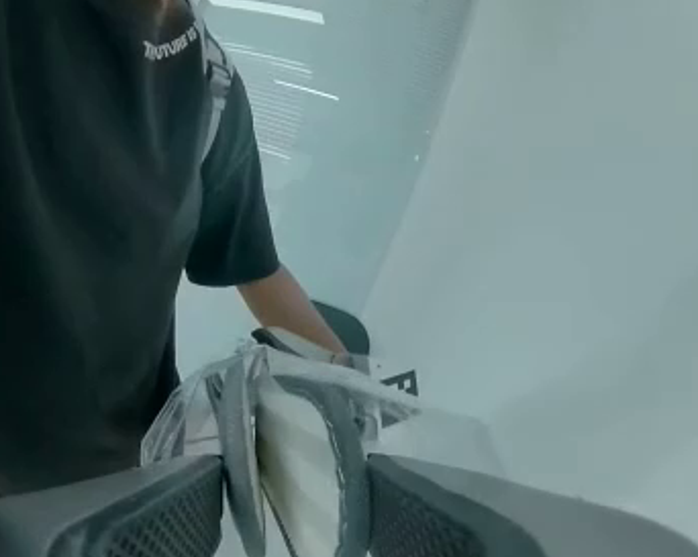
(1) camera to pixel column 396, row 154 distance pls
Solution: approximately 48.3 in
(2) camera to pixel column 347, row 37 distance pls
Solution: approximately 43.8 in
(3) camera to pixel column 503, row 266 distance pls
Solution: approximately 32.4 in
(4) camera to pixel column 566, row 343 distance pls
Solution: approximately 20.8 in
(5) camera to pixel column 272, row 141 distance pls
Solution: approximately 49.1 in
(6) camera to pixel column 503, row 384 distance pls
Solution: approximately 25.5 in
